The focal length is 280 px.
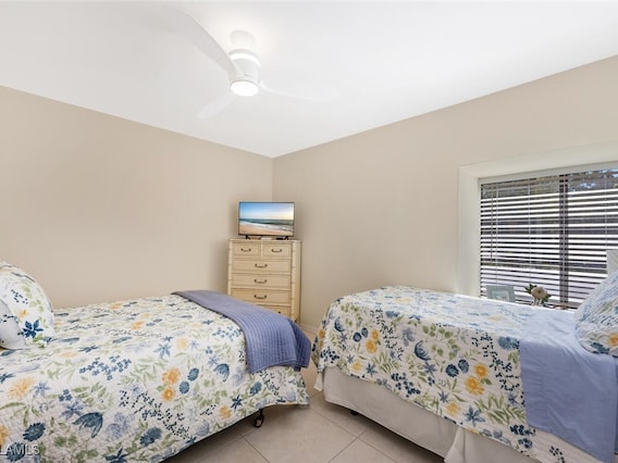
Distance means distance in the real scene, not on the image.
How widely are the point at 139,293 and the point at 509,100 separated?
12.3 ft

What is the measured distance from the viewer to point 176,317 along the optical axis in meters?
1.82

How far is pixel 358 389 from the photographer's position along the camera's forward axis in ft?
6.13

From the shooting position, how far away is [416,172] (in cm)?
263

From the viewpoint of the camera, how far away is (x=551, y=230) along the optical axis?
2326 mm

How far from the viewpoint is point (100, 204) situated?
270 centimetres

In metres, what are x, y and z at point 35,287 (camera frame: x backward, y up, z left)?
(-1.52, -0.30, 1.45)

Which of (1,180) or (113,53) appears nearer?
(113,53)

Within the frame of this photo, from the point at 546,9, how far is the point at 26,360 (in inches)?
114

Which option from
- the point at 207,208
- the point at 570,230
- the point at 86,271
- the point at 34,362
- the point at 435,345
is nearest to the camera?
the point at 34,362

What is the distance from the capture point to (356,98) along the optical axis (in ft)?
7.62

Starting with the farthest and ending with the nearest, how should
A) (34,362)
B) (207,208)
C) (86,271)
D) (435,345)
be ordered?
(207,208)
(86,271)
(435,345)
(34,362)

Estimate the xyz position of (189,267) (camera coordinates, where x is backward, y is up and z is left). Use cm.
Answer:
(-330, -42, 139)

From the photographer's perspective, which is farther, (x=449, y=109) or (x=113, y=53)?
(x=449, y=109)

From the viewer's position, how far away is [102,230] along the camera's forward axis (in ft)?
8.93

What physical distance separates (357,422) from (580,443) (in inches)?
45.6

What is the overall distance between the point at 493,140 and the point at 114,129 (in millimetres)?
3401

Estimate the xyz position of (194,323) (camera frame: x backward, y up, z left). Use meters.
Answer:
(-1.70, -0.55, 0.69)

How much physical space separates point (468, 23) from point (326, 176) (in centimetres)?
204

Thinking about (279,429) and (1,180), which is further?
(1,180)

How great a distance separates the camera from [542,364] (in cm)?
118

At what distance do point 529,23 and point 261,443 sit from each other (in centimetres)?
276

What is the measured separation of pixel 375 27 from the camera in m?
1.53
